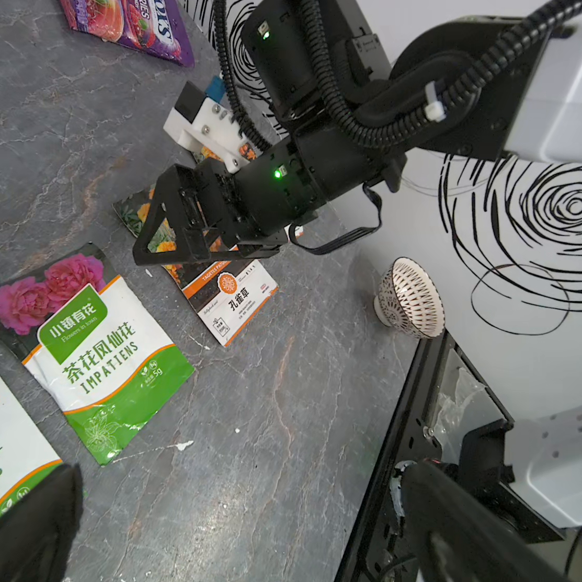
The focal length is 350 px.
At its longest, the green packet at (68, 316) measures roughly 14.8cm.
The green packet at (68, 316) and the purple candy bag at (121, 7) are 37.1cm apart.
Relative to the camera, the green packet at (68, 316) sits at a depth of 28.3cm.
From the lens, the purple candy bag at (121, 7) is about 43.0cm away.
